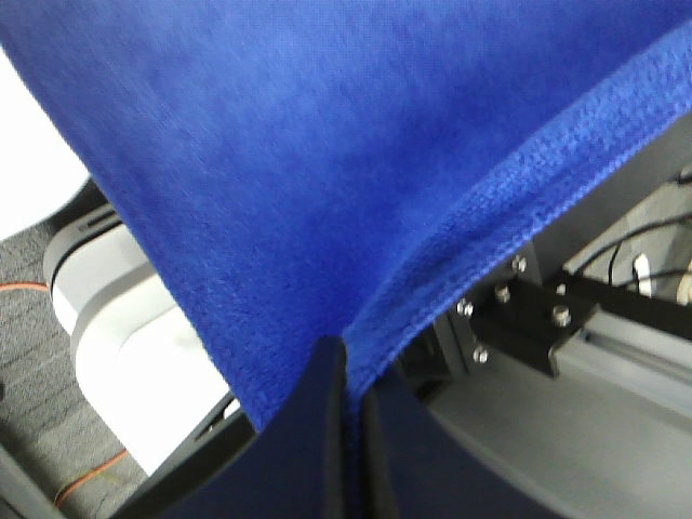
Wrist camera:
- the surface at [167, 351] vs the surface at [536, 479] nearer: The surface at [536, 479].
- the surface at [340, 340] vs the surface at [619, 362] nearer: The surface at [340, 340].
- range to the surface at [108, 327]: 0.441 m.
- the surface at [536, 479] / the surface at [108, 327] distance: 0.339 m.
